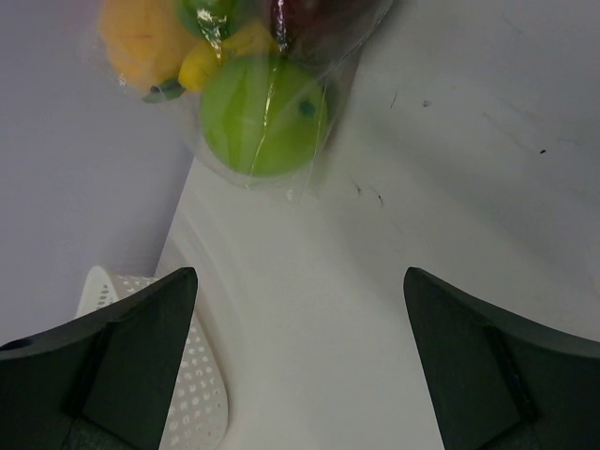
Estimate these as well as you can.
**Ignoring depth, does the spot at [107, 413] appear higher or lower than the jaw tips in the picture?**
The spot at [107, 413] is lower in the picture.

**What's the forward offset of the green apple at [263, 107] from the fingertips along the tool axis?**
4.3 in in the pointing direction.

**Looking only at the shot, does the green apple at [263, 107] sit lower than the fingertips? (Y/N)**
N.

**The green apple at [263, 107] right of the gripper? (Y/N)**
N

